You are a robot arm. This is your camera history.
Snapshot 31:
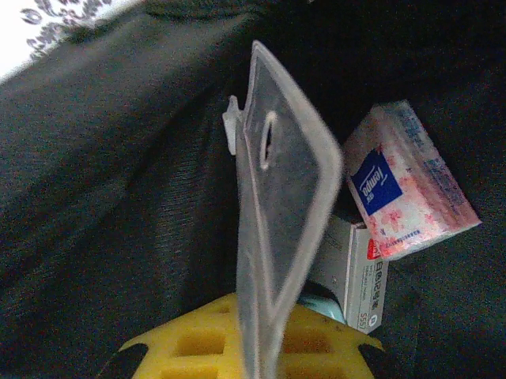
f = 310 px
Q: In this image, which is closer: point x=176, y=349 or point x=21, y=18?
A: point x=176, y=349
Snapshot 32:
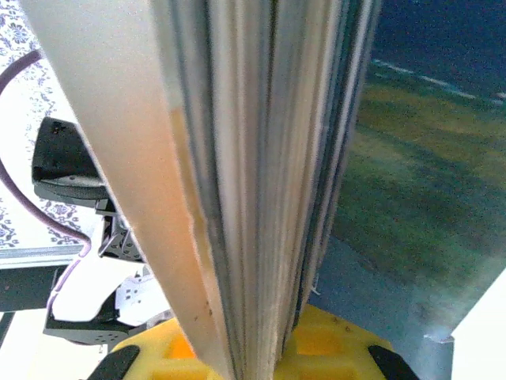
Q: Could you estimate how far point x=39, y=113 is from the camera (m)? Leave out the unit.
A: 0.521
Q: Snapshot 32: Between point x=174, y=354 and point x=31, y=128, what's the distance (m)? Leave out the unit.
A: 0.608
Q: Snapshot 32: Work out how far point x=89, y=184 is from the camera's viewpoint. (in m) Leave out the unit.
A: 0.245
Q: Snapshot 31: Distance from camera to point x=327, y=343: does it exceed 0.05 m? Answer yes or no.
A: yes
